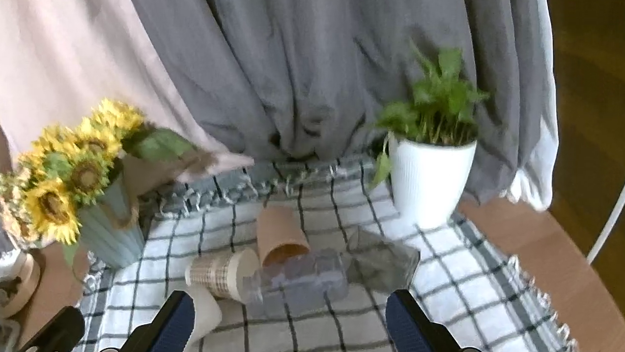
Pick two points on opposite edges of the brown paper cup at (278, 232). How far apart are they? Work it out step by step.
Real size ≈ 6.2 cm
Endpoints: (257, 240), (299, 225)
Apparent size = sqrt((299 - 257)^2 + (240 - 225)^2) = 45 px
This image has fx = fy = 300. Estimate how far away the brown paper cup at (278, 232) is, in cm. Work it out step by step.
Depth = focal length * real size / apparent size = 300 * 6.2 / 45 = 41.3 cm
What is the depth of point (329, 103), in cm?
46.1
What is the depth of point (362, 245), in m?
0.384
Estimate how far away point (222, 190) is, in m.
0.584
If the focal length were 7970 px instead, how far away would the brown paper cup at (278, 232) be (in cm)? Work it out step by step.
Depth = focal length * real size / apparent size = 7970 * 6.2 / 45 = 1098.1 cm
